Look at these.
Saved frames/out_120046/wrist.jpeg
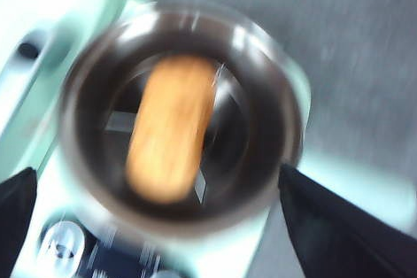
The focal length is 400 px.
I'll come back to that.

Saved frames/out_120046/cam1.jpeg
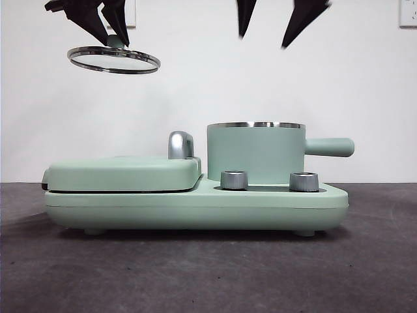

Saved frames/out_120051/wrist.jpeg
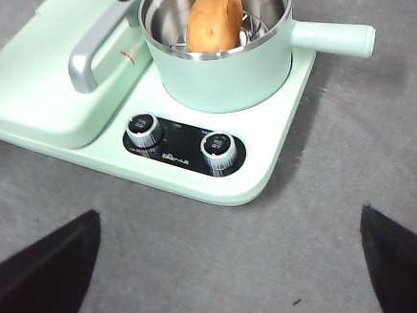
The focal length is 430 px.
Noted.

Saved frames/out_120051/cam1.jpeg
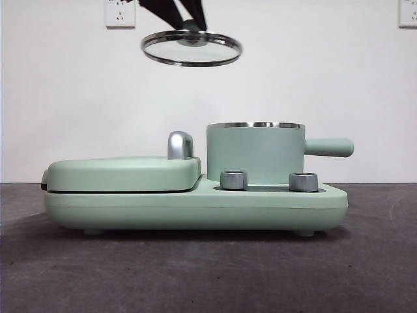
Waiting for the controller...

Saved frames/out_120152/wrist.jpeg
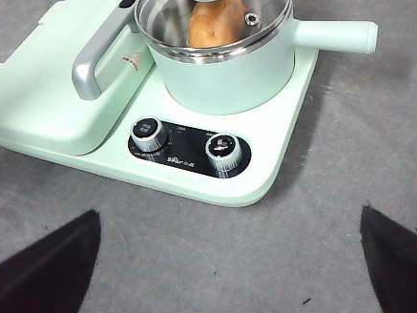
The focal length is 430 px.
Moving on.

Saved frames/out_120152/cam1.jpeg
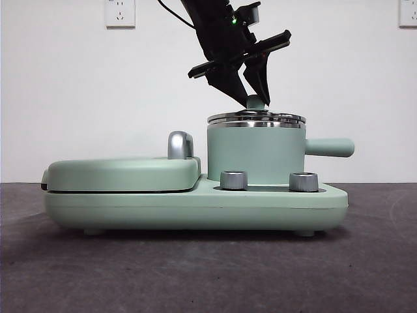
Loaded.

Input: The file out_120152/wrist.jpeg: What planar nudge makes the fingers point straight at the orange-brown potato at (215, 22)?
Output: Just 1.5 centimeters to the left and 0.8 centimeters up.
